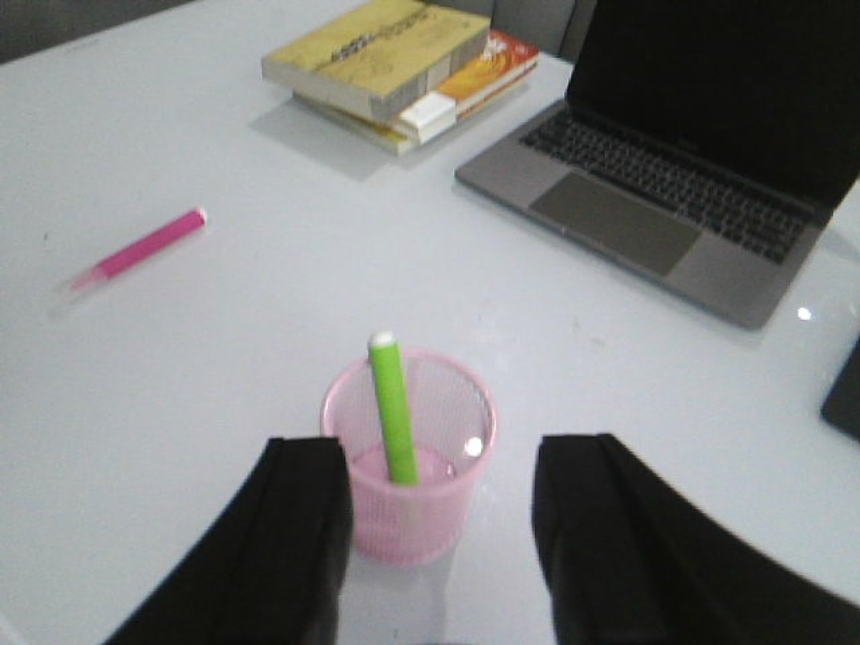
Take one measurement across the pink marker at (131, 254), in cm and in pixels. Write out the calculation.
Physical size ≈ 12.0 cm
Endpoints: (67, 290), (206, 213)
Size in the image = sqrt((206 - 67)^2 + (290 - 213)^2) = 159 px
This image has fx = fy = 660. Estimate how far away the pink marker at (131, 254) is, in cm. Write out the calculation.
Depth = focal length * physical size / size in the image = 660 * 12.0 / 159 = 49.8 cm
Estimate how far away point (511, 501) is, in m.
0.413
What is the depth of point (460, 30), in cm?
70.2
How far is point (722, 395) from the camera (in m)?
0.485
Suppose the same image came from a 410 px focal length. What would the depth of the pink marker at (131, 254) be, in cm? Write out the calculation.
Depth = focal length * physical size / size in the image = 410 * 12.0 / 159 = 30.9 cm
